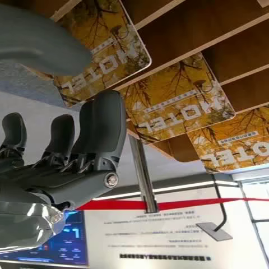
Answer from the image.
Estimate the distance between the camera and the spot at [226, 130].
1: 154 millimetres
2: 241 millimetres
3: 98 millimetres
1

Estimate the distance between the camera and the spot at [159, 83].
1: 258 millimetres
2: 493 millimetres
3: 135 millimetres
3

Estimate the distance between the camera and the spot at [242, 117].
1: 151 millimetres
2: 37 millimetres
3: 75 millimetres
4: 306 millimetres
1

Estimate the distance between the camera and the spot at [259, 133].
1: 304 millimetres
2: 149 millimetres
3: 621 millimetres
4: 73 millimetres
2

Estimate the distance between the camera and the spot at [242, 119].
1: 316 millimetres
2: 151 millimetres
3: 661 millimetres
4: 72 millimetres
2

